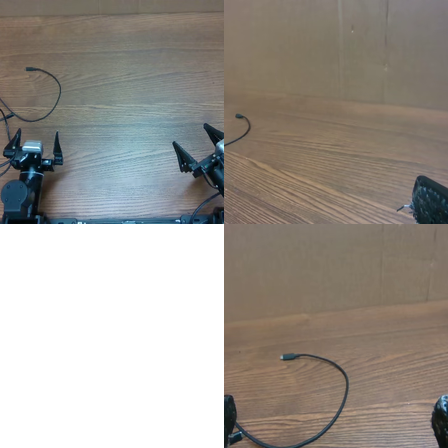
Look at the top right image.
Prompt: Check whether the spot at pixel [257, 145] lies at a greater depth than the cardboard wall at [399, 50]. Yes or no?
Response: no

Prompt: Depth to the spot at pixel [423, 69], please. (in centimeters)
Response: 56.7 cm

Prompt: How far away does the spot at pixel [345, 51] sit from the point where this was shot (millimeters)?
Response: 639 mm

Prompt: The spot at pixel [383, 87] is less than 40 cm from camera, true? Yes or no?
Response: no

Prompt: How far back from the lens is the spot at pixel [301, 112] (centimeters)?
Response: 62.9 cm

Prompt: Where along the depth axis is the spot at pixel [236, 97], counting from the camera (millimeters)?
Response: 809 mm

